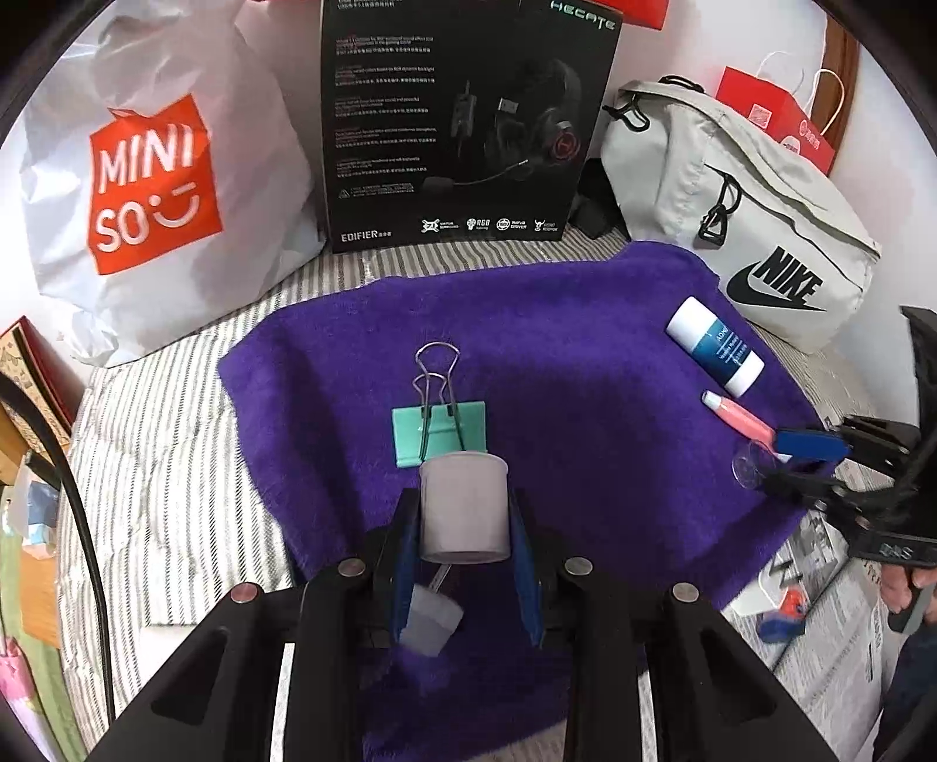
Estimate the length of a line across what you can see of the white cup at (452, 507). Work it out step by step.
Real size ≈ 2.7 cm
Endpoints: (421, 508), (507, 507)
Size in pixels = sqrt((507 - 421)^2 + (508 - 507)^2) = 86 px
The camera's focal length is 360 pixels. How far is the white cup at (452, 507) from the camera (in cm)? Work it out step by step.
Distance = focal length * real size / size in pixels = 360 * 2.7 / 86 = 11.3 cm
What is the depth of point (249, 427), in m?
0.131
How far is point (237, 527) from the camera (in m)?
0.140
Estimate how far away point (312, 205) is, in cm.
22.3
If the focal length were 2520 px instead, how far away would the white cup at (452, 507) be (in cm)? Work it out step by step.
Distance = focal length * real size / size in pixels = 2520 * 2.7 / 86 = 79.1 cm
